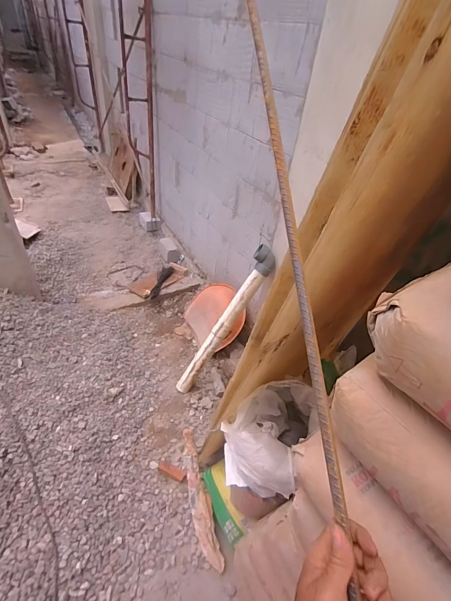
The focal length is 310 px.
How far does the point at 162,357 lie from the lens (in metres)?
2.002

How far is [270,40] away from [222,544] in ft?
6.448

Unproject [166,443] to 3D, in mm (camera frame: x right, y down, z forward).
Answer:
(-301, 734, 1557)

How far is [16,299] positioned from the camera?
1817 millimetres

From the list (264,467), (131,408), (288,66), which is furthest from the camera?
(131,408)

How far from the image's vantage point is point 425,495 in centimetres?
32.4

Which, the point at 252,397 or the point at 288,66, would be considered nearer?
the point at 252,397

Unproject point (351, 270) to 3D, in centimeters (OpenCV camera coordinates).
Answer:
(23.8, -5.3, 59.6)

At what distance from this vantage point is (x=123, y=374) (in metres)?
1.750

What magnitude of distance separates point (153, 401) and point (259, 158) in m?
1.385

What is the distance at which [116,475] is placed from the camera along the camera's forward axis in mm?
1350

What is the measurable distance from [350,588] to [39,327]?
73.88 inches

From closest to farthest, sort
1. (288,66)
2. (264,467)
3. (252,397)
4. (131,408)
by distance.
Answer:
(264,467) → (252,397) → (288,66) → (131,408)

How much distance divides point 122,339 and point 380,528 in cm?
186.7

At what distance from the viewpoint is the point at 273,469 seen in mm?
773

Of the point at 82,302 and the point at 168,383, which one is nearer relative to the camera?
the point at 168,383

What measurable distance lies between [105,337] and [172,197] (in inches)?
57.08

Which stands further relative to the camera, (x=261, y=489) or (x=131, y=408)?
(x=131, y=408)

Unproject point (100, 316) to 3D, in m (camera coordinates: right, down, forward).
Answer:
(-0.871, 0.121, 2.181)

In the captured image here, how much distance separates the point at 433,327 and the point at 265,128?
1430 millimetres

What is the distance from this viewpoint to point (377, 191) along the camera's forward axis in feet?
1.289

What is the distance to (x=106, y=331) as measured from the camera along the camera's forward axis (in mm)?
2035

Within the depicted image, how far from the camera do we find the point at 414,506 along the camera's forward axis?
33.5cm
